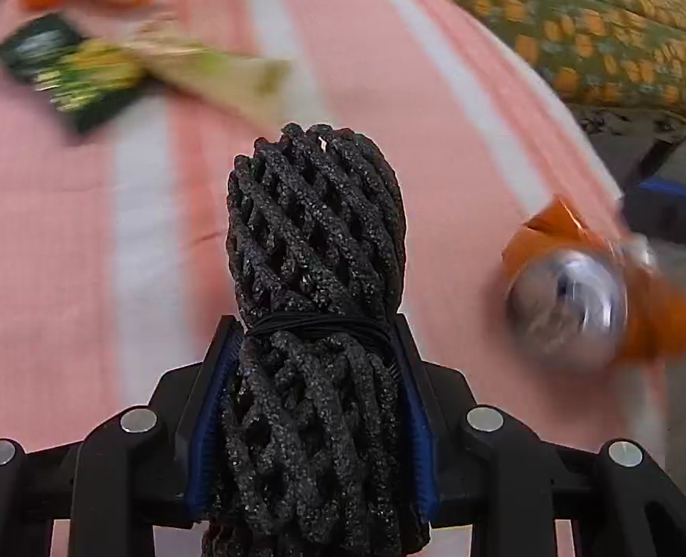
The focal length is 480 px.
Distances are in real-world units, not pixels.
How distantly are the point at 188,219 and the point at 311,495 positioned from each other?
0.421 ft

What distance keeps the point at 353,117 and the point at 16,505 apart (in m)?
0.22

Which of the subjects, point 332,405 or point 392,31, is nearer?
point 332,405

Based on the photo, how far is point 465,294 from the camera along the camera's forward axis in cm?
19.4

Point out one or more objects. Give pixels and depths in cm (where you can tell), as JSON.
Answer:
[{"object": "dark green packet", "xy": [65, 69], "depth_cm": 17.5}, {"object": "pale green wrapper", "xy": [214, 69], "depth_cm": 19.0}, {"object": "black foam net sleeve", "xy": [315, 225]}]

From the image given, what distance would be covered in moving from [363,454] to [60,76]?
0.653 ft

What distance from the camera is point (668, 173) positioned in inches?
48.51

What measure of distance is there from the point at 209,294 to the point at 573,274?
0.13 m

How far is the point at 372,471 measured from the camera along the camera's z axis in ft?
0.26

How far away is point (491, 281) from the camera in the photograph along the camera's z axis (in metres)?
0.20

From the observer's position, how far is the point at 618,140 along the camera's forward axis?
4.026ft

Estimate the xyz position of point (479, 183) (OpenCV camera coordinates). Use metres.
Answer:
(0.070, -0.047, 0.232)

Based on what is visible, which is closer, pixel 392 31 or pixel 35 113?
pixel 35 113

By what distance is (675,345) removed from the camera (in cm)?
16.2

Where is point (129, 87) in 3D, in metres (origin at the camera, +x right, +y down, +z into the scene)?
(-0.096, -0.085, 0.189)

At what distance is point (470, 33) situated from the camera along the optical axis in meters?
0.33

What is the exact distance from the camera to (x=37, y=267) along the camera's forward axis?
14.5cm

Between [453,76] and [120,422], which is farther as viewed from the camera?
[453,76]
